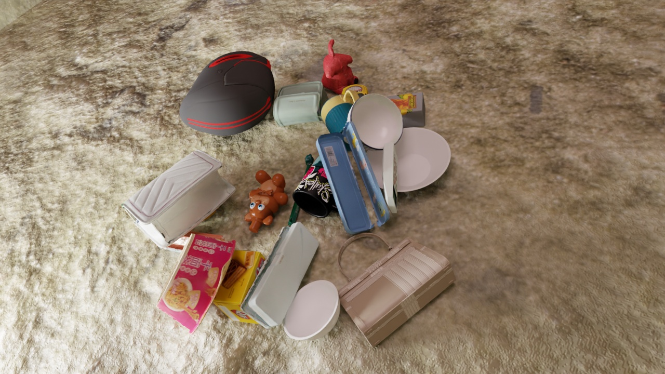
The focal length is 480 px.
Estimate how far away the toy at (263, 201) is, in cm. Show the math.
Opposite edges: (265, 171), (253, 232)
True span ≈ 13.0 cm
Span in pixels = sqrt((265 - 253)^2 + (232 - 171)^2) = 62 px
Distance = focal length * true span / span in pixels = 480 * 13.0 / 62 = 100.6 cm
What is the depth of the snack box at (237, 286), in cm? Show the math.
Opposite edges: (243, 250), (234, 321)
True span ≈ 12.8 cm
Span in pixels = sqrt((243 - 234)^2 + (321 - 250)^2) = 72 px
Distance = focal length * true span / span in pixels = 480 * 12.8 / 72 = 85.3 cm
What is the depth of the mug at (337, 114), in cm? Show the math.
Opposite edges: (351, 90), (330, 133)
True span ≈ 10.5 cm
Span in pixels = sqrt((351 - 330)^2 + (133 - 90)^2) = 48 px
Distance = focal length * true span / span in pixels = 480 * 10.5 / 48 = 105.0 cm
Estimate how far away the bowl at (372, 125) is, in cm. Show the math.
Opposite edges: (376, 93), (376, 149)
True span ≈ 11.5 cm
Span in pixels = 149 - 93 = 56 px
Distance = focal length * true span / span in pixels = 480 * 11.5 / 56 = 98.6 cm
